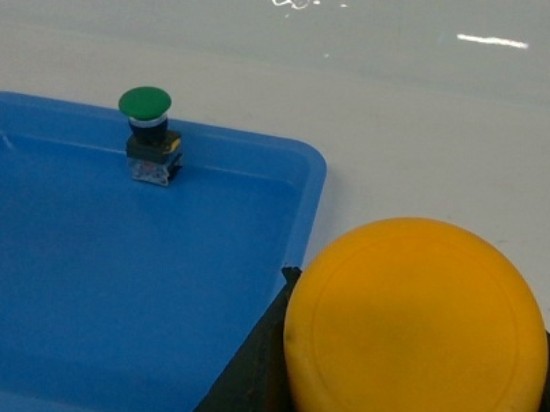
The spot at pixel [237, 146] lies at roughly 45.9 cm from the camera.
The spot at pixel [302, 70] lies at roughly 60.9 cm from the camera.
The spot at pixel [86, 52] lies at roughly 62.2 cm from the camera.
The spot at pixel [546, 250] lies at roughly 42.1 cm from the camera.
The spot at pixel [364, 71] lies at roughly 60.1 cm from the camera.
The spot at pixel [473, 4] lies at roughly 55.3 cm from the camera.
